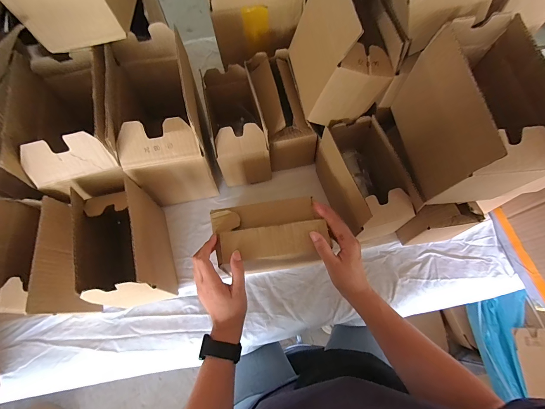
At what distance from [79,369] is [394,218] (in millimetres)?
595

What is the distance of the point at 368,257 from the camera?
527mm

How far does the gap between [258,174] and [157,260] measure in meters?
0.250

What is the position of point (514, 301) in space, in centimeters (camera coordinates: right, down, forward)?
(62.1, 25.0, 69.7)

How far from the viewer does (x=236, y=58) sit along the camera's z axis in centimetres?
60.5

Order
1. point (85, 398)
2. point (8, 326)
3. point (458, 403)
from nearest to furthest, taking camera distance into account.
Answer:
point (458, 403), point (8, 326), point (85, 398)

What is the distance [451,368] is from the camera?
1.131 ft

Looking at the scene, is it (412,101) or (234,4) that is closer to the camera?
(412,101)

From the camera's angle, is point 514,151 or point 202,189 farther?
point 202,189

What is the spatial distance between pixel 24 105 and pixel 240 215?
386 mm

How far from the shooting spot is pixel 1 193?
0.449 metres

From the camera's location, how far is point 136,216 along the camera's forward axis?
41.1cm

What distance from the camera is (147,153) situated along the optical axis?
0.428 m

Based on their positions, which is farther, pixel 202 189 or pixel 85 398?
pixel 85 398

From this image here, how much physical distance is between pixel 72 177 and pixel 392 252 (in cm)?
57.8

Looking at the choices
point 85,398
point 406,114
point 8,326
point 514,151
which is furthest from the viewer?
point 85,398

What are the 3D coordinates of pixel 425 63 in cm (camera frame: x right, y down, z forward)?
(19.5, -17.9, 34.6)

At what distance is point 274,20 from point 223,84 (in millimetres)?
164

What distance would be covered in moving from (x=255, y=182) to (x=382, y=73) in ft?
1.012

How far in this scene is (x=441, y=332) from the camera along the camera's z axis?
3.082 feet

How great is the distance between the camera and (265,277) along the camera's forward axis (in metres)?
0.522

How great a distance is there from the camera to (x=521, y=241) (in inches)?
18.88

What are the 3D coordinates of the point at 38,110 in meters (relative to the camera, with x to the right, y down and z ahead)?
(-0.401, -0.160, 0.465)
